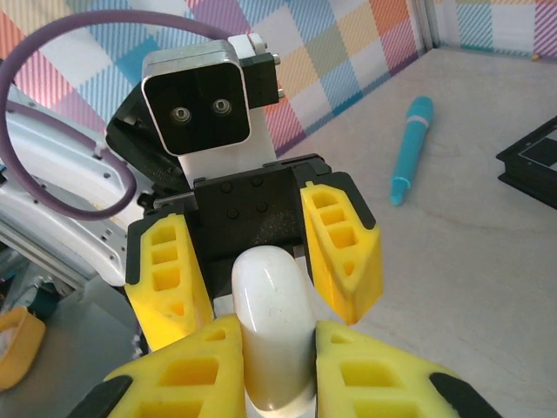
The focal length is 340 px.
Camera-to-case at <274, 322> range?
3.2 inches
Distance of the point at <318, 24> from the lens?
29.0 inches
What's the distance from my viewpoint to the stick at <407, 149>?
21.8 inches
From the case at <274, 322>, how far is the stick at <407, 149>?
21.0 inches
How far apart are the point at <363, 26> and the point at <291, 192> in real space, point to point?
29.4 inches
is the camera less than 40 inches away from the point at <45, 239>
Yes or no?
Yes
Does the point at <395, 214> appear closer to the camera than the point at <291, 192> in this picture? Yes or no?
No
